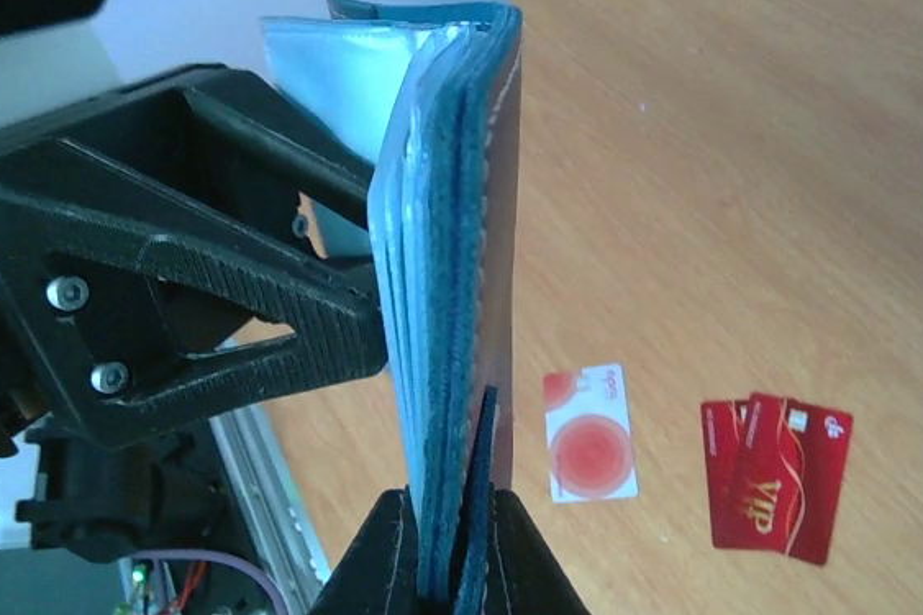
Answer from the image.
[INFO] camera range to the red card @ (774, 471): 0.364 m
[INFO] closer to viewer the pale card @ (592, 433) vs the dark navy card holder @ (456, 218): the dark navy card holder
